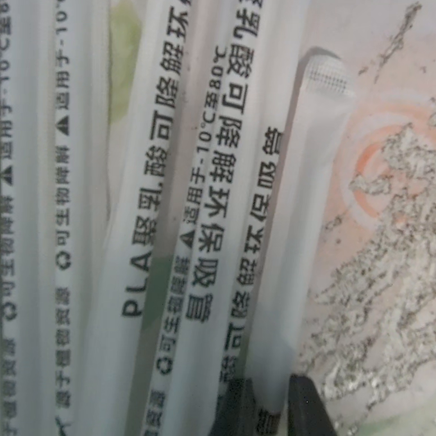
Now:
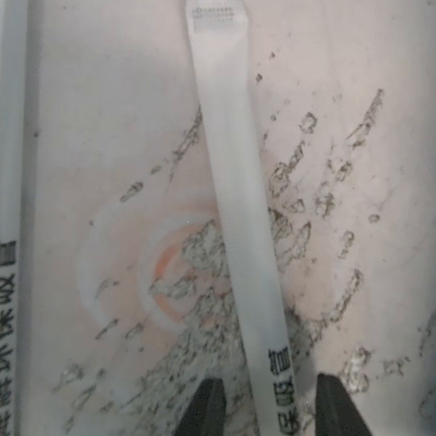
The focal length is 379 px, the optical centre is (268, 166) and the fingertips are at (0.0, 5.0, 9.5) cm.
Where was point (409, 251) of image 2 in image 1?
out of view
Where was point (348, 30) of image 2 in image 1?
out of view
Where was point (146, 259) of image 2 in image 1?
[349, 155]
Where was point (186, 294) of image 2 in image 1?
[382, 191]
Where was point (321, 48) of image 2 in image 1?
out of view
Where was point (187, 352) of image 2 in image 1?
[379, 248]
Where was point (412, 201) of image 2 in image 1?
out of view
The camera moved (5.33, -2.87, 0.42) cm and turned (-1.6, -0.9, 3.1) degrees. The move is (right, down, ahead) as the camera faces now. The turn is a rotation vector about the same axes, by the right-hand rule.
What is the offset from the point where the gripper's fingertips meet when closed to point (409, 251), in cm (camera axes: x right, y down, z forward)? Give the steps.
Same point in image 1: out of view, so can't triangulate
Depth: about 10.3 cm
Right of the camera: about 3.8 cm
Down from the camera: about 2.1 cm
From the fingertips = (right, down, depth) - fingertips = (3.8, 2.1, 10.3) - (0.0, 5.0, 9.5) = (3.8, -2.9, 0.8) cm
Between the fingers? no
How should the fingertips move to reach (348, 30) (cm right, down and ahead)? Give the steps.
Same point in image 1: out of view, so can't triangulate
Depth: about 9.9 cm
Right of the camera: about 2.1 cm
Down from the camera: about -3.3 cm
From the fingertips = (right, down, depth) - fingertips = (2.1, -3.3, 9.9) - (0.0, 5.0, 9.5) = (2.1, -8.3, 0.4) cm
Between the fingers? no
